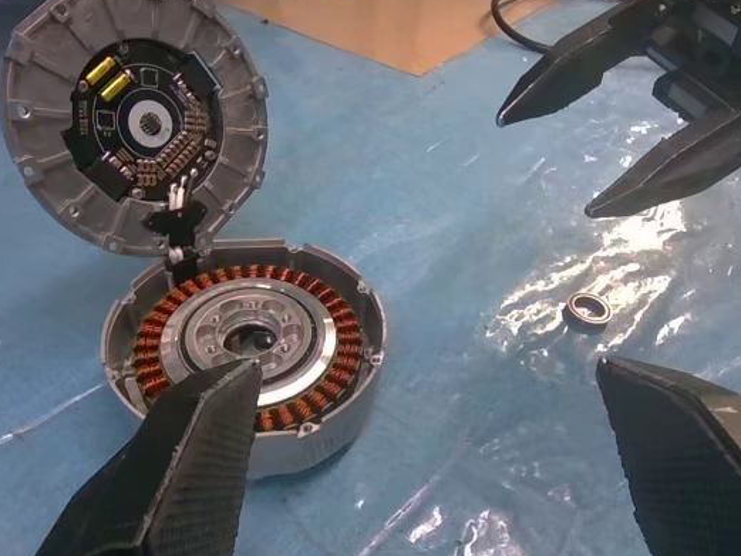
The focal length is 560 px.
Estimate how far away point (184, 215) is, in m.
0.203
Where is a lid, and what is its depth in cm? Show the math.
Position in the image: (132, 88)
Edge pixels: (3, 118), (265, 118)
Size in pixels = 265 - 3 = 262 px
Actual size: about 8.5 cm
Distance from the camera = focal length * actual size / size in pixels = 560 * 8.5 / 262 = 18.2 cm
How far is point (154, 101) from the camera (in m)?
0.193
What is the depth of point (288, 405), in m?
0.176
